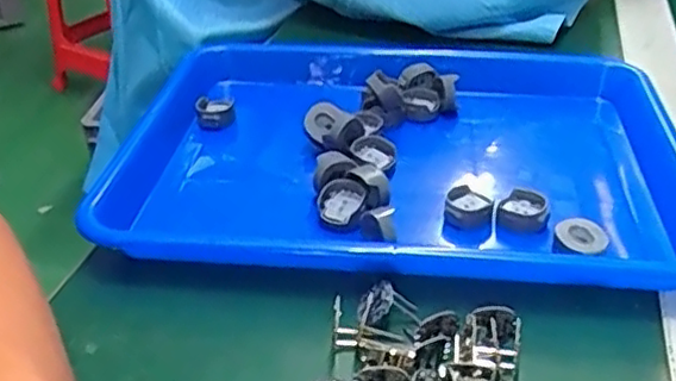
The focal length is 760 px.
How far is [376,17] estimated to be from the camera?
2.192ft

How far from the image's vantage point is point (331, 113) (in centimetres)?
48.0

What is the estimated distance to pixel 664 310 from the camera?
0.368 metres

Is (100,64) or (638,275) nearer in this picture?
(638,275)

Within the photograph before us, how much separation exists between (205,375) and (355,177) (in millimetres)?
146

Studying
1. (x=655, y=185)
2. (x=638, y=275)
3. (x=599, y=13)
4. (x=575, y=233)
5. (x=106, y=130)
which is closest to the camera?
(x=638, y=275)

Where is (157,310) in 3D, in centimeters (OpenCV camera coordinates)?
(-8.8, 5.9, 37.3)

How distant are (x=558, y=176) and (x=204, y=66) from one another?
0.279 metres

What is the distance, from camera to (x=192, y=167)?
53.3 cm

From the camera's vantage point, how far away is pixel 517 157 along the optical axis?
0.577 meters

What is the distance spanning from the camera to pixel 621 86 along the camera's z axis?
1.725 feet

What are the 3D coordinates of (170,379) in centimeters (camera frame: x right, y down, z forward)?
(-7.3, 8.3, 33.4)

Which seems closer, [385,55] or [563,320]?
[563,320]

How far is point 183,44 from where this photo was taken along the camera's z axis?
2.345ft

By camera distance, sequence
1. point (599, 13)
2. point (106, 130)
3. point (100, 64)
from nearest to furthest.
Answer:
1. point (599, 13)
2. point (106, 130)
3. point (100, 64)

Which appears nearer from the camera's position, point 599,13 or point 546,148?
point 546,148

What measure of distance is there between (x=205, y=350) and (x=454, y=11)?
0.412 metres

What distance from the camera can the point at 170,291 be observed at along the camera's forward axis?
38.5 centimetres

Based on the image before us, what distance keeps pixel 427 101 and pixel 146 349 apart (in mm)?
276

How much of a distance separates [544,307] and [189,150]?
0.265 m

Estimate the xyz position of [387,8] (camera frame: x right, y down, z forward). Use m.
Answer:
(0.043, -0.158, 0.661)

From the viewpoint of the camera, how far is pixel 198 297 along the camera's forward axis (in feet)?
1.252

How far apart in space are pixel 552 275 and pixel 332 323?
0.113 meters
